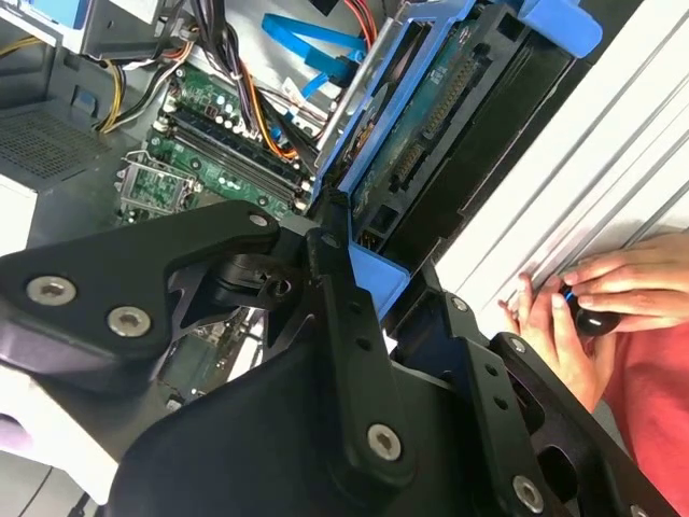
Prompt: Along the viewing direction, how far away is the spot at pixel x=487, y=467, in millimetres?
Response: 69 millimeters

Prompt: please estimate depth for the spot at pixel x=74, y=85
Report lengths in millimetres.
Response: 406 millimeters

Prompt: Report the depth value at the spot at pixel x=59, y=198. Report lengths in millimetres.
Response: 329 millimeters

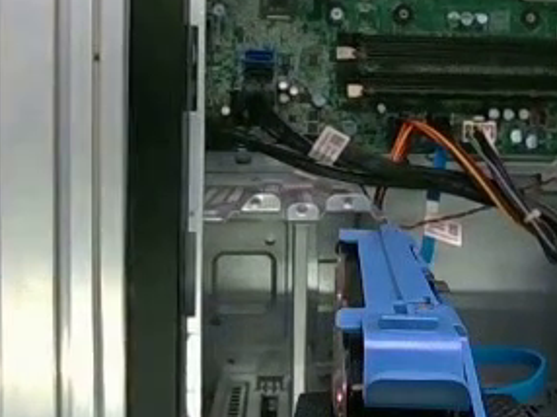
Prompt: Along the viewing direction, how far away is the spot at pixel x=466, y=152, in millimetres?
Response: 394 millimeters

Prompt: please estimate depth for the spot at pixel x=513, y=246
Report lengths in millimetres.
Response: 465 millimeters

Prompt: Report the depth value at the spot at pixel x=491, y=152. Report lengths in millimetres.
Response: 398 millimeters

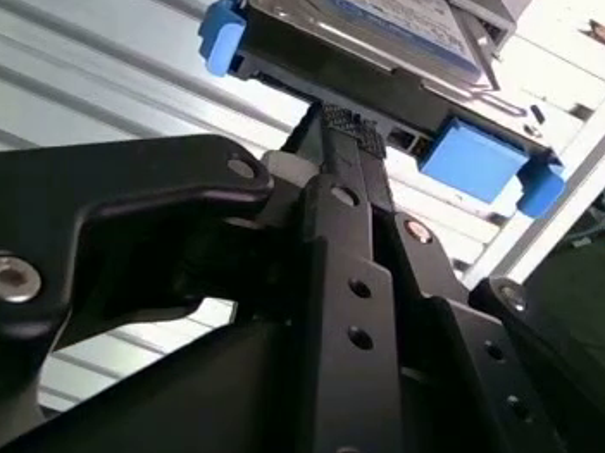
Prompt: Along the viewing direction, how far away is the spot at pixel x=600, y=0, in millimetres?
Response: 334 millimeters

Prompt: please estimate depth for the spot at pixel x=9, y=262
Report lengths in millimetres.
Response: 72 millimeters

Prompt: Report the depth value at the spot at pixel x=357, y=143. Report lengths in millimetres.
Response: 153 millimeters

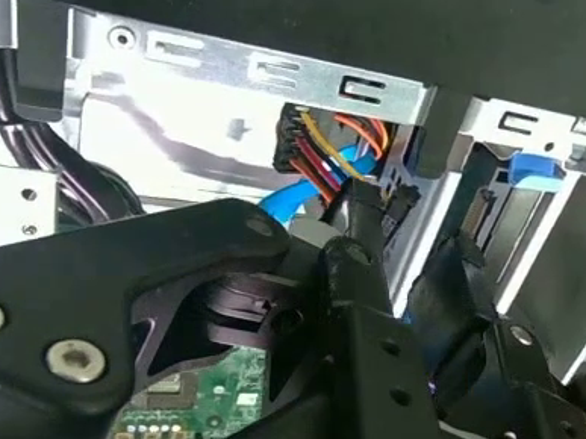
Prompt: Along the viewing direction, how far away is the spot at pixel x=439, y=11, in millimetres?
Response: 139 millimeters

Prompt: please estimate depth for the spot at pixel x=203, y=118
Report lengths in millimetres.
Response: 327 millimeters

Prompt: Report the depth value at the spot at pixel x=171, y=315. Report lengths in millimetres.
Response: 102 millimeters

